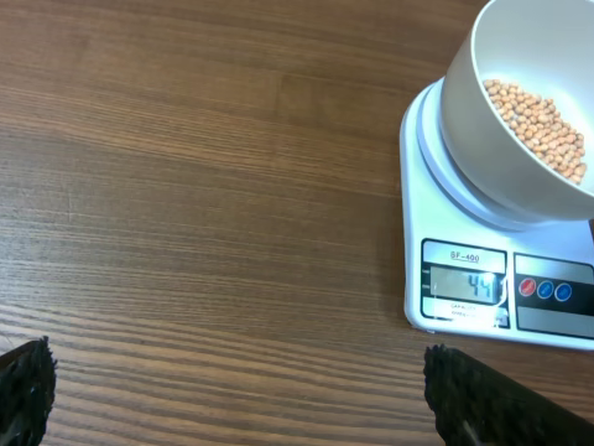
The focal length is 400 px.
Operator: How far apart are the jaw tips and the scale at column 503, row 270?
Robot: ~10.4 inches.
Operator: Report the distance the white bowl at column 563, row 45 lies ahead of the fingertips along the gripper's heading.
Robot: ~10.2 inches.
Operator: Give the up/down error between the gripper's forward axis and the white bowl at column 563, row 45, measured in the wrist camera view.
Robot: Up: 2.4 inches.
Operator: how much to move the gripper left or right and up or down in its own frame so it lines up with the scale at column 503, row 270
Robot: Right: 7.1 inches; down: 3.3 inches.
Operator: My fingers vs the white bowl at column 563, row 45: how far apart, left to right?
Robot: Right: 9.3 inches.
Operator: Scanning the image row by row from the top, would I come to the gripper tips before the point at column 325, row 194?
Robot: No.
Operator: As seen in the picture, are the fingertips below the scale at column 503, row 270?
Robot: Yes.
